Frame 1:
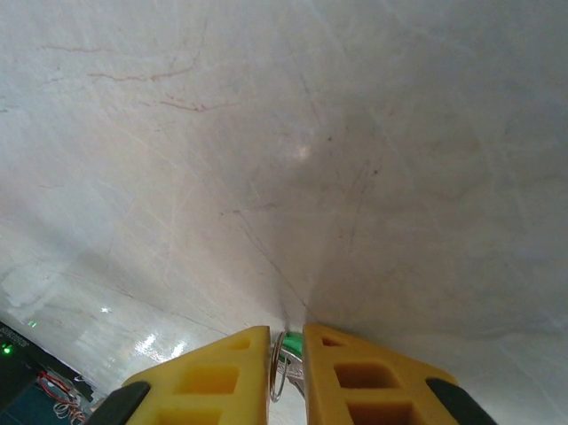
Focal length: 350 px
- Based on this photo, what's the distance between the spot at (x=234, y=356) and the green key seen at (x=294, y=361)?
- 38 mm
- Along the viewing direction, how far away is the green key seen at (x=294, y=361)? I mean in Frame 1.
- 105 mm
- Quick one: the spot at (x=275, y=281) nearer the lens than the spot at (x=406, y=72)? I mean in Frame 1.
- no
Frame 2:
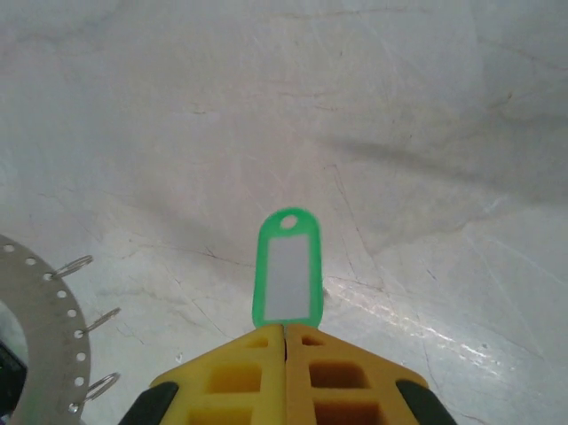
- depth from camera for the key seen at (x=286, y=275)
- 107 mm
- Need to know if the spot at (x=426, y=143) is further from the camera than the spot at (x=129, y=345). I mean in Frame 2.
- no
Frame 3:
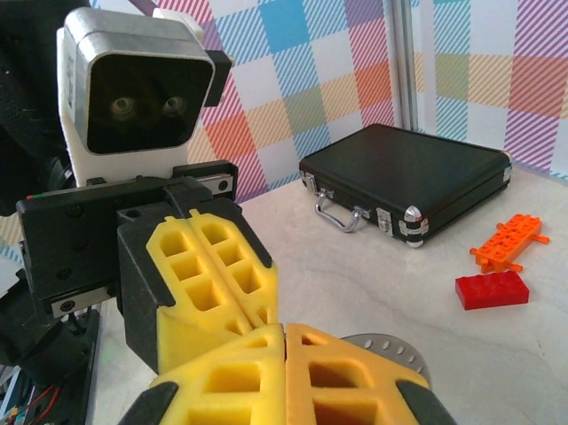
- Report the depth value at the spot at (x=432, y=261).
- 456 mm
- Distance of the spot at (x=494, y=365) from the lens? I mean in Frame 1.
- 69 mm
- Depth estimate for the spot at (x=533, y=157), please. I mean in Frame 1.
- 43 mm
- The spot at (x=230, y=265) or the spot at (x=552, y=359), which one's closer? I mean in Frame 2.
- the spot at (x=552, y=359)
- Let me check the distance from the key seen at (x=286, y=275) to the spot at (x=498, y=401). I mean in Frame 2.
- 108 mm
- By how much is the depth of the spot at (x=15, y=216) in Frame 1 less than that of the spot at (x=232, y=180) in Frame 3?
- 38 mm
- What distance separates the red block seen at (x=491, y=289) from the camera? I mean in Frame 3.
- 372 mm
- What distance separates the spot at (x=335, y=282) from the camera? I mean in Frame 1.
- 77 mm
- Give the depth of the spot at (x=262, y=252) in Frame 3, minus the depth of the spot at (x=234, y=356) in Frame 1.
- 70 mm
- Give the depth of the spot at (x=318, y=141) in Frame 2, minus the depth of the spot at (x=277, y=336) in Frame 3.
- 72 mm
